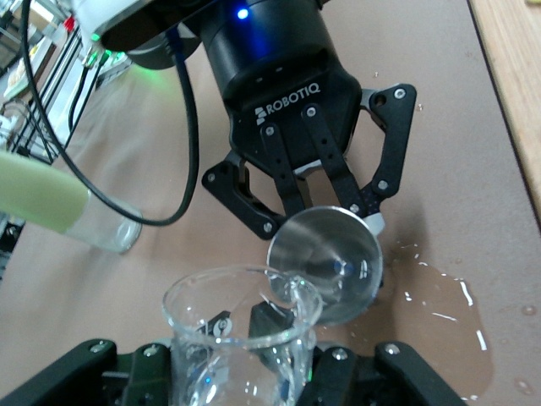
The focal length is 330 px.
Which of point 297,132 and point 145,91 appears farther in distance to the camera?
point 145,91

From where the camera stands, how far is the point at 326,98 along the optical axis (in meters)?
0.180

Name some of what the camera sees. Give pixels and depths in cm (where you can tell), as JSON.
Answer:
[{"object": "jigger", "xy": [325, 255], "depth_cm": 15.2}, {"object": "glass", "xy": [241, 331]}]

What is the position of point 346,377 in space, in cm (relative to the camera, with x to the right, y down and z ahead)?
(2.1, 5.1, 9.5)

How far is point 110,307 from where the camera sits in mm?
432

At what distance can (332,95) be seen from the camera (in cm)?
17.9

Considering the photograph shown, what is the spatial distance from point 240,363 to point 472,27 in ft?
1.159

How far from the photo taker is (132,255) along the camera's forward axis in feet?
1.495

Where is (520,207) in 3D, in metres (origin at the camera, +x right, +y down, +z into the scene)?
(0.168, 0.002, 0.220)

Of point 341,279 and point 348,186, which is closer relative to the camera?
point 341,279

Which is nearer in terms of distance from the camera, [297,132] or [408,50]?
[297,132]

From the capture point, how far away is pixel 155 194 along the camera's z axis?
48.7cm

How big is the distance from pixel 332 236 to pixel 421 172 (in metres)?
0.162

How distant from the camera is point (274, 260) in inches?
6.03

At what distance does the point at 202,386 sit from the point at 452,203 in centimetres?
22.4

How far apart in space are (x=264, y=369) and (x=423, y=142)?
0.808 feet

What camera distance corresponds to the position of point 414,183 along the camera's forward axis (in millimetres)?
270

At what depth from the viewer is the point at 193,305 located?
143 mm
